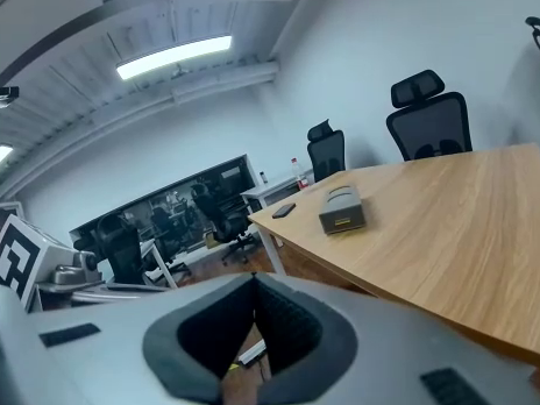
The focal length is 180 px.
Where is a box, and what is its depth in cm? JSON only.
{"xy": [343, 211], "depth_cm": 43.7}
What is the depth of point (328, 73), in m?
1.792
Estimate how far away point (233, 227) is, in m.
2.211
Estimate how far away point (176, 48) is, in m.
1.351
